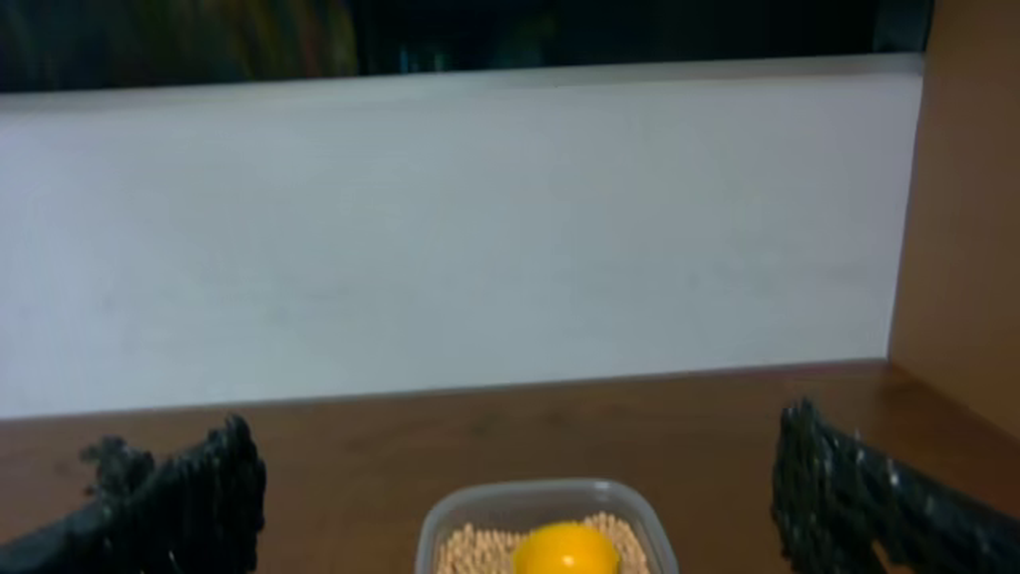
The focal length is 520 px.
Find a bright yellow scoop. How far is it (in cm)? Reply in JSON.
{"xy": [564, 549], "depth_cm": 33.5}
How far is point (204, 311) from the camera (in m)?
0.61
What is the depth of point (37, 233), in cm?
57.3
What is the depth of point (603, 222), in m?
0.61
